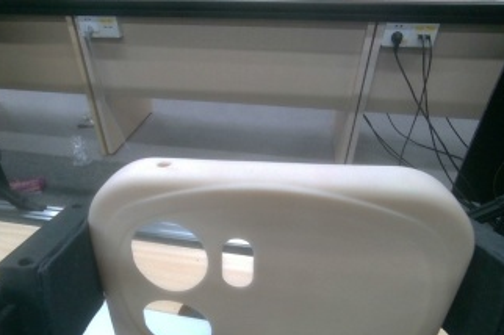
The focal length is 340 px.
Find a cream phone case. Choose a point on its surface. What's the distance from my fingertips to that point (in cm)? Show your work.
Where the fingertips would meet: pixel (250, 208), depth ≈ 11.2 cm
Cream phone case: pixel (329, 235), depth ≈ 6.8 cm
Forward = object depth − fingertip depth = 6.8 − 11.2 = -4.4 cm
Right of the fingertips ≈ 1.2 cm
Down from the fingertips ≈ 0.3 cm
Straight-line distance = √(forward² + right² + down²) = √((-4.4)² + 1.2² + 0.3²) = 4.6 cm
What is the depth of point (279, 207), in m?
0.068
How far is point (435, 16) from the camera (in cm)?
87.3
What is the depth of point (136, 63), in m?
1.482
